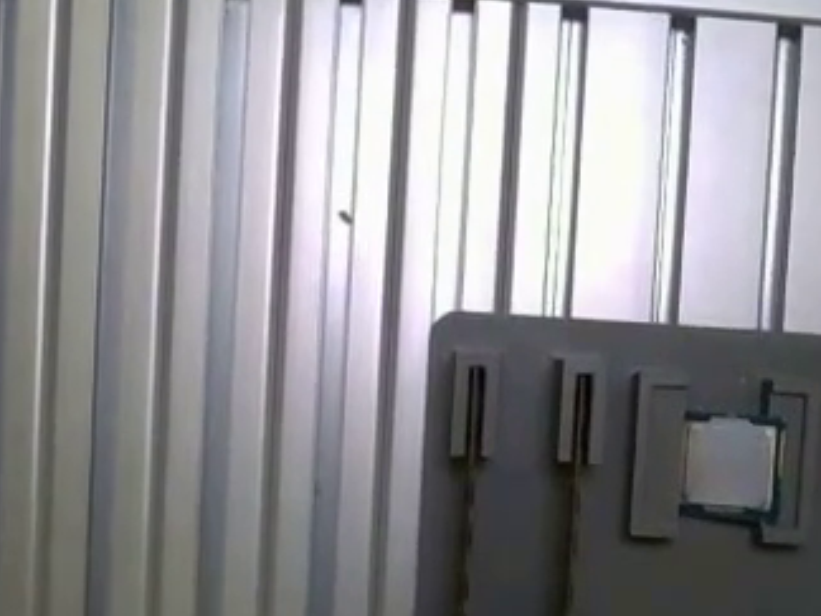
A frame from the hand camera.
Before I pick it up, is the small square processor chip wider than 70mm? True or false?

False

